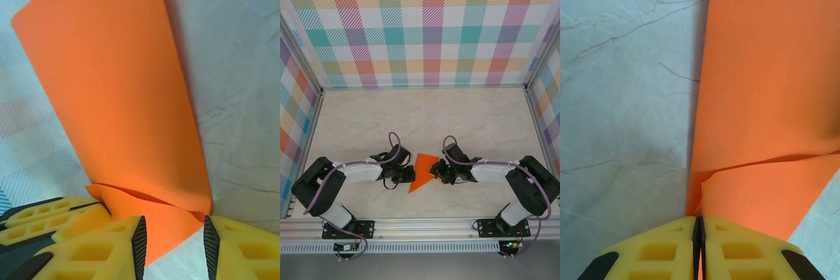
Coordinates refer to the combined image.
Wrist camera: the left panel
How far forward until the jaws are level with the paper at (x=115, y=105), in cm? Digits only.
3.0
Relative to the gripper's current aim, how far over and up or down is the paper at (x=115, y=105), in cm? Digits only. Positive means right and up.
-2.6, 4.2
